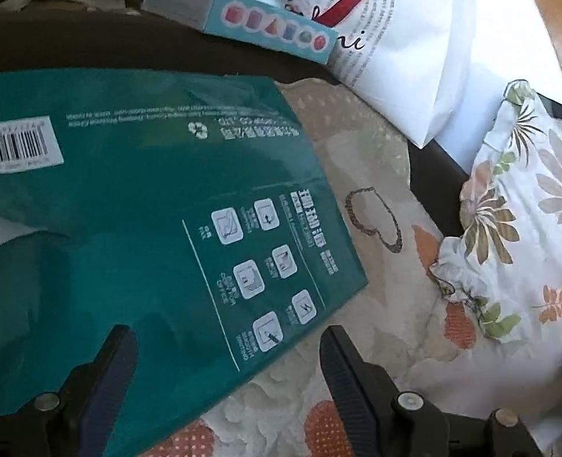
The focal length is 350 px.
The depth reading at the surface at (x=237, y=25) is 35 centimeters.
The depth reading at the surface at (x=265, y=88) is 31 centimeters.
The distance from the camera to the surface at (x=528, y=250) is 46 centimeters.
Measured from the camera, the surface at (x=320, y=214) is 29 centimeters away.
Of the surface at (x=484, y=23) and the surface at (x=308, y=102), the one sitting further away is the surface at (x=484, y=23).
